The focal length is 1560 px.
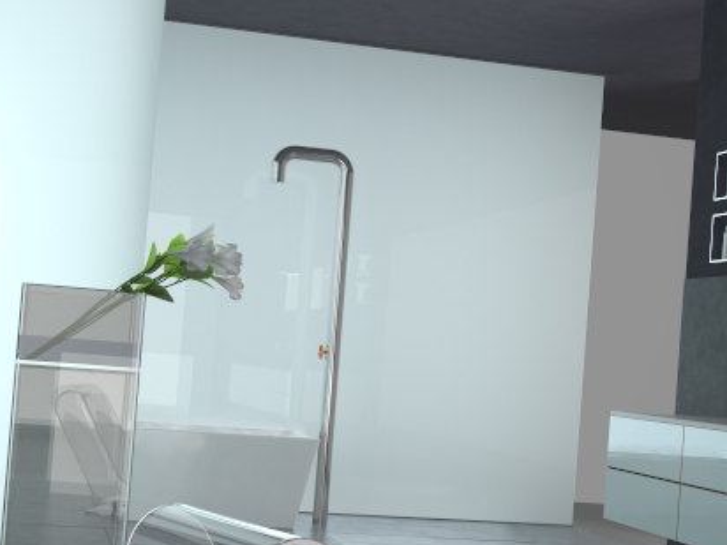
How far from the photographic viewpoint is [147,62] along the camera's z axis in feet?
27.7

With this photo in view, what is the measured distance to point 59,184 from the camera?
27.3ft

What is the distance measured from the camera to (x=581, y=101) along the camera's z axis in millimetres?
13038

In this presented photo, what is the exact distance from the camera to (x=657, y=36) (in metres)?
11.5

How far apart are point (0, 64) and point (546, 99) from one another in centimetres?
580

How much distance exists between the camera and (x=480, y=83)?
42.2ft

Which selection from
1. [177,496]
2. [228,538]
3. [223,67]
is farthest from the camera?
[223,67]

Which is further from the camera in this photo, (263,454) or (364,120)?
(364,120)

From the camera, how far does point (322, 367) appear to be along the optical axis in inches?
492

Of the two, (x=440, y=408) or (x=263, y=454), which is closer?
(x=263, y=454)

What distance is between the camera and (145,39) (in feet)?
27.7

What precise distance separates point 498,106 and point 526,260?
4.22 feet

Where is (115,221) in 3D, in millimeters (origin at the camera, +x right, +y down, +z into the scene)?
(-1313, -270, 8385)

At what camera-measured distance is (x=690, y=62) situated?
12317mm

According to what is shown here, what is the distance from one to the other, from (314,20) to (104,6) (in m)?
3.69

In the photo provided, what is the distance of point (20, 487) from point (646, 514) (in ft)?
9.80

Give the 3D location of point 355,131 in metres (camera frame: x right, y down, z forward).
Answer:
(-0.06, -1.13, 12.62)

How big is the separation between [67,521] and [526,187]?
6362mm

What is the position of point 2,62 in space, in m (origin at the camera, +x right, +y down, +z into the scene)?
(-1.88, -1.10, 8.30)

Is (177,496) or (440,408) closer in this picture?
(177,496)

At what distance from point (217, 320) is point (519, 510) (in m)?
2.94

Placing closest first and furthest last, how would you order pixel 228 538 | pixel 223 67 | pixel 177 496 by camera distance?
pixel 228 538 → pixel 177 496 → pixel 223 67

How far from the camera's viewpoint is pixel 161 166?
40.3ft
